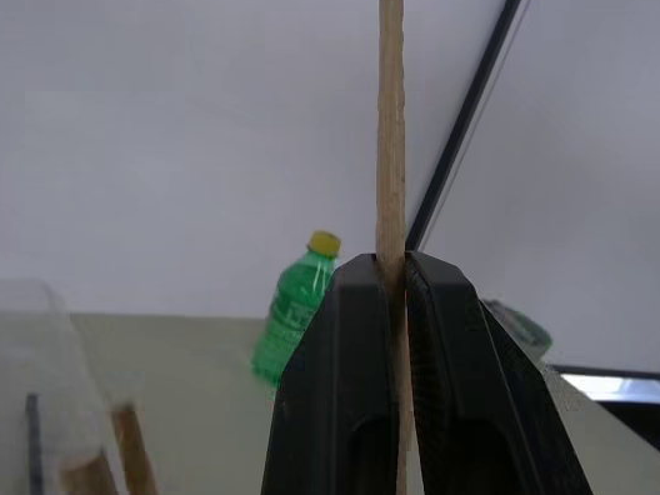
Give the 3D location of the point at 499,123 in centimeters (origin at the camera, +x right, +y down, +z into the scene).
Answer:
(26.2, -19.3, 75.4)

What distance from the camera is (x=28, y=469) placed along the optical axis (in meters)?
0.330

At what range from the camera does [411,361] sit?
8.2 cm

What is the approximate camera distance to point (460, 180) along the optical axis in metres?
0.776

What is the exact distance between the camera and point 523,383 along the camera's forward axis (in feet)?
0.212

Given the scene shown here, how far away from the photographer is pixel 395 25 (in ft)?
0.308

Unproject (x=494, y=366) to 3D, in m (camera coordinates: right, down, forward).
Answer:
(0.022, 0.016, 0.065)

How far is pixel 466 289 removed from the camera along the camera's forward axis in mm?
76

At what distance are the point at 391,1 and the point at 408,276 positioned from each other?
0.175ft

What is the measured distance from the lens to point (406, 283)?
0.089 m

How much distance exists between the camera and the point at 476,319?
2.79 inches

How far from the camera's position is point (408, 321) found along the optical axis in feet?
0.277

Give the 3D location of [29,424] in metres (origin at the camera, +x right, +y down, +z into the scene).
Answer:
(-0.215, 0.127, 0.361)
